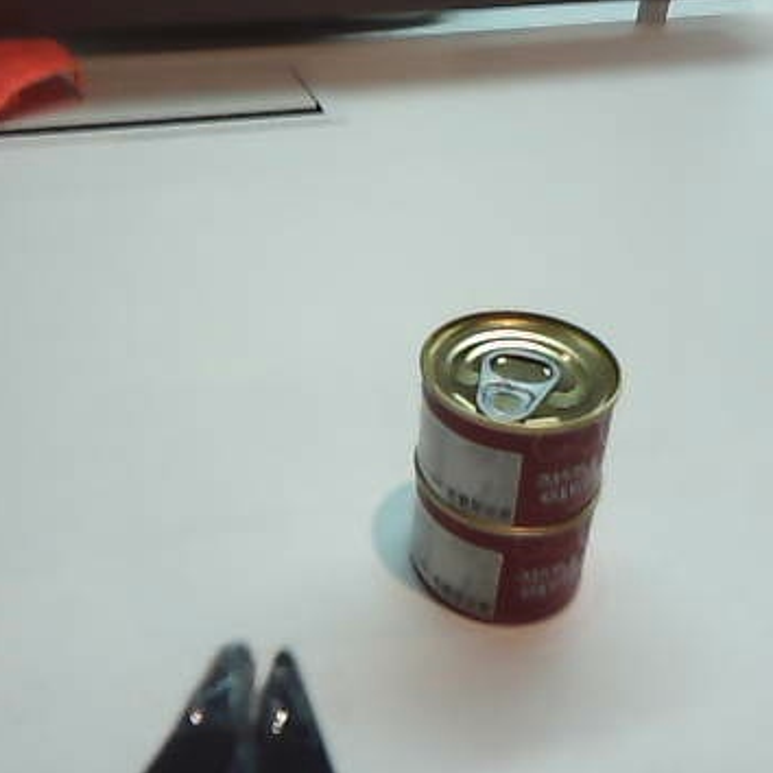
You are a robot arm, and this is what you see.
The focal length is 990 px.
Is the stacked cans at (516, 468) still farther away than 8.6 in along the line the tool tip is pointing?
no
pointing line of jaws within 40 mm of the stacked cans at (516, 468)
no
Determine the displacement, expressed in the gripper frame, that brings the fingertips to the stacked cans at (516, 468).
right 1.9 in, down 3.2 in, forward 5.3 in
